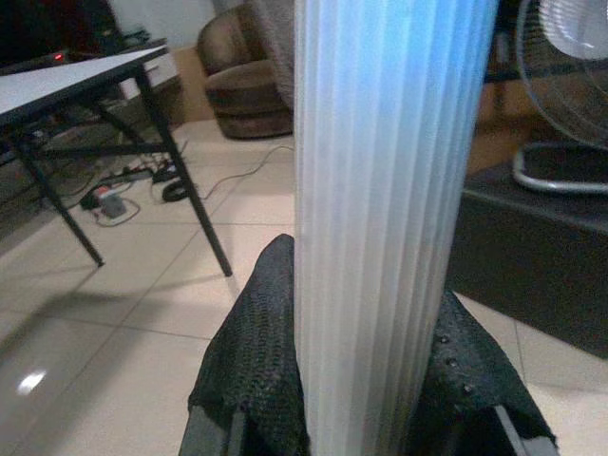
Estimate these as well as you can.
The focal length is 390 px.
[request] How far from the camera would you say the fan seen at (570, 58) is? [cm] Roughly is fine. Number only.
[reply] 67
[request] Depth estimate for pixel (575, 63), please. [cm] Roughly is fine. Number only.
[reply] 68
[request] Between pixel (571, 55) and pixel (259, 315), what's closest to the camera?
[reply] pixel (259, 315)
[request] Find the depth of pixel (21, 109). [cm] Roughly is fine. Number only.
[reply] 62
